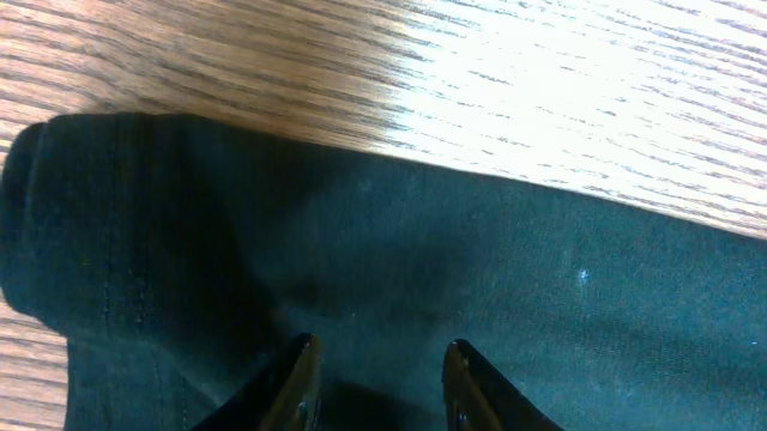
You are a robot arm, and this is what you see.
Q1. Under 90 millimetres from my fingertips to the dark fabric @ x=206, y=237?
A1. yep

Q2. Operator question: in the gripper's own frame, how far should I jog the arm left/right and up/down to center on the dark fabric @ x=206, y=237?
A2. left 47 millimetres / up 22 millimetres

